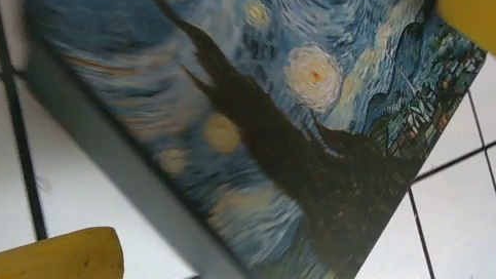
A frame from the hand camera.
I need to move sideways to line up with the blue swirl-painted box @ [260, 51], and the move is 0.6 inches left.
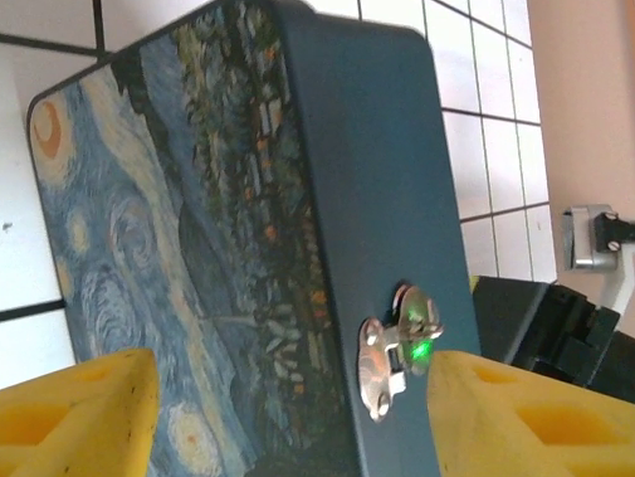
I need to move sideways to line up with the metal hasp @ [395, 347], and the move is 1.0 inches right.
